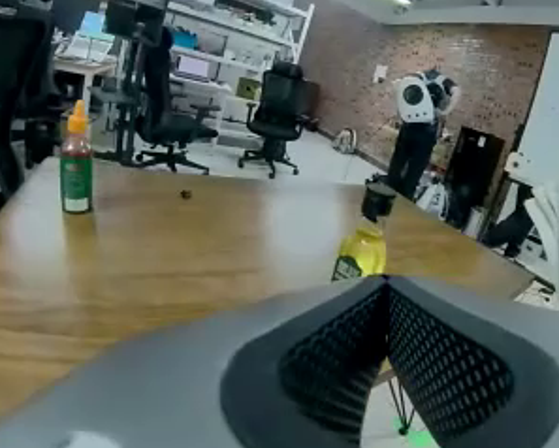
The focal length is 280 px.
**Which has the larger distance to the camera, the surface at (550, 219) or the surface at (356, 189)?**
The surface at (356, 189)

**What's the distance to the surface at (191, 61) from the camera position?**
Roughly 281.5 cm

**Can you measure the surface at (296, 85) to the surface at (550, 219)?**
Roughly 321.6 cm

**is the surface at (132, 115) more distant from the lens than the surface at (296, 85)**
No

